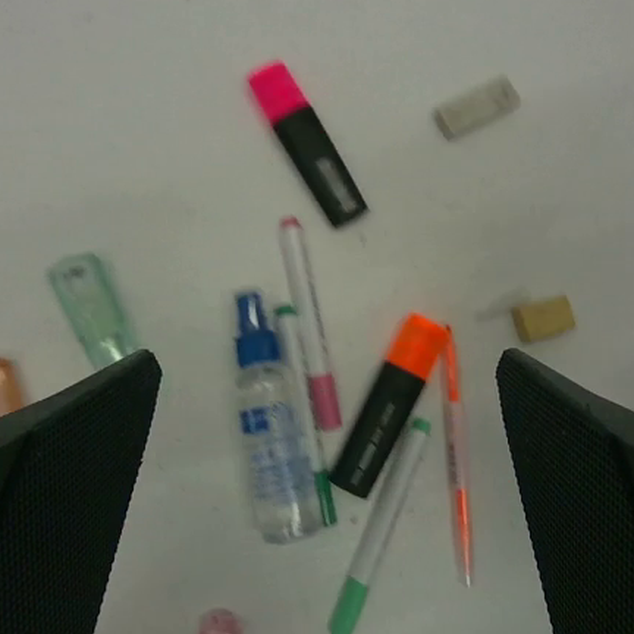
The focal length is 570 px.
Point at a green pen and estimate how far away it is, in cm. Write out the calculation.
Pixel: (286, 316)
Endpoints: (283, 304), (326, 526)
Size in the image = √((326 - 283)² + (526 - 304)²) = 226 px
True size ≈ 12.2 cm
Distance from the camera = focal length × true size / size in the image = 570 × 12.2 / 226 = 30.8 cm
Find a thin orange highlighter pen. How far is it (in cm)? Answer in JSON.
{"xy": [455, 423], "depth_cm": 33.1}
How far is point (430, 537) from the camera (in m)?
0.32
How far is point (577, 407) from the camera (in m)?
0.10
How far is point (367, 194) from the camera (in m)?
0.35
